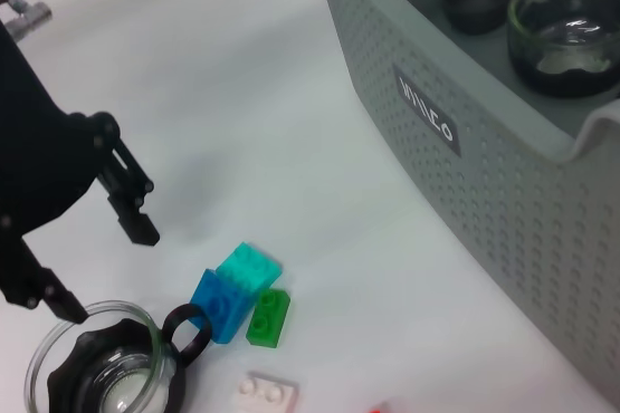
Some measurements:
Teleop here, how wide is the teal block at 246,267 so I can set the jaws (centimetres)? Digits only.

3.2

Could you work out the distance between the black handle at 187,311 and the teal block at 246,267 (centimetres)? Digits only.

5.2

